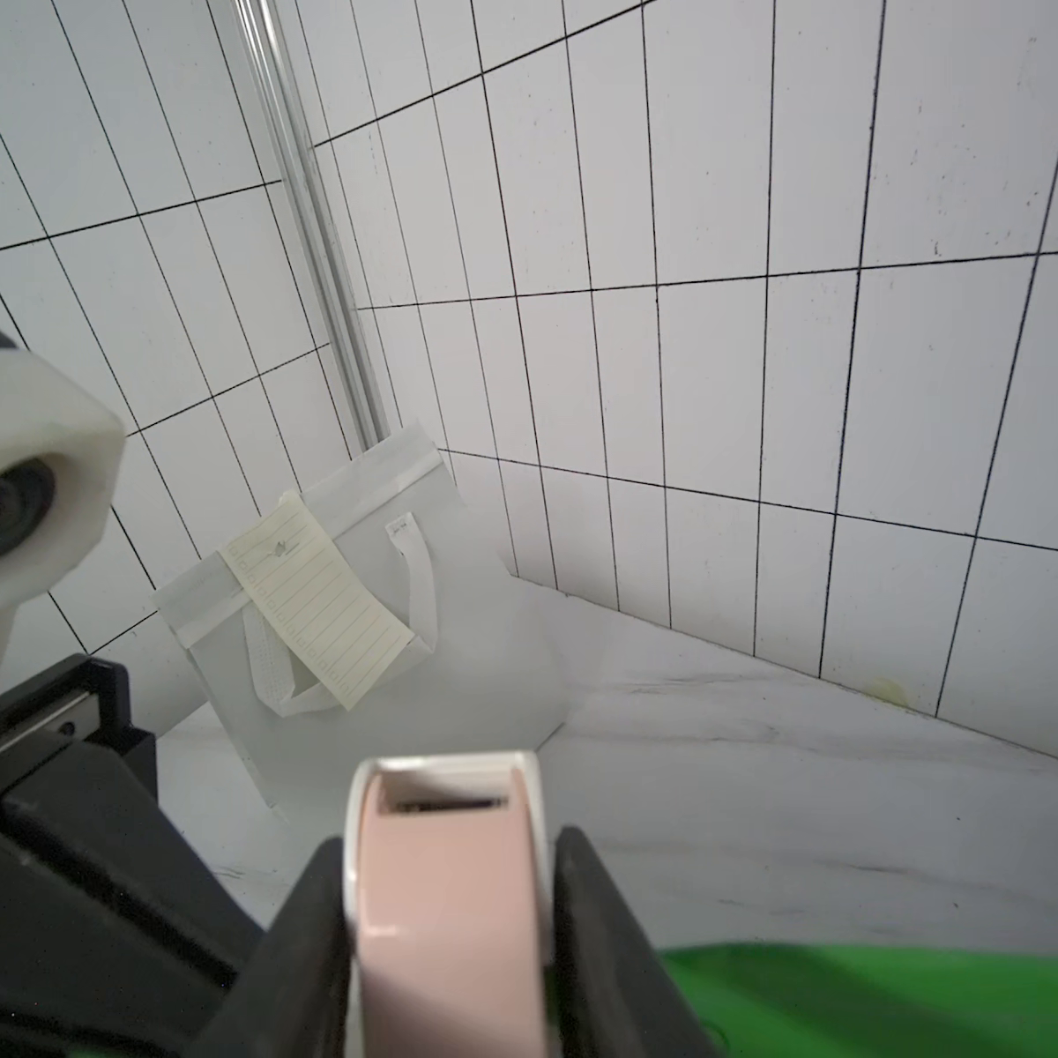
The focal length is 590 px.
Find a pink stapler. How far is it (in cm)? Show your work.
Location: (447, 878)
Endpoints: (342, 907), (553, 903)
Apparent size = sqrt((553 - 342)^2 + (907 - 903)^2) = 211 px
True size: about 2.8 cm
Depth = focal length * true size / apparent size = 590 * 2.8 / 211 = 7.8 cm
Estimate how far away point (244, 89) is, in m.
0.61
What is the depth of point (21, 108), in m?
0.49
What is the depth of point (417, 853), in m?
0.08
